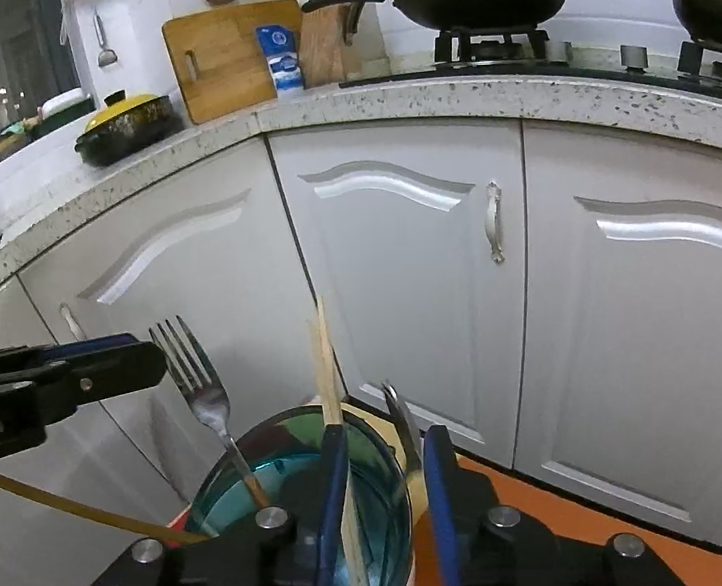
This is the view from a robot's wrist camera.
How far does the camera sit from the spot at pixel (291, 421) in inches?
8.0
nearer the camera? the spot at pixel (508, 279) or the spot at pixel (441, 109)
spot at pixel (441, 109)
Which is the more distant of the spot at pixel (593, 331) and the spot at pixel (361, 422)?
spot at pixel (593, 331)
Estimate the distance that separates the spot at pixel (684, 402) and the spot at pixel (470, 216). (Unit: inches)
15.1
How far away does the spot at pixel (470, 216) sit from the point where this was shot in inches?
20.0
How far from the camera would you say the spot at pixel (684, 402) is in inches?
16.0
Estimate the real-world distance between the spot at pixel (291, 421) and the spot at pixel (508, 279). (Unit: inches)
15.8
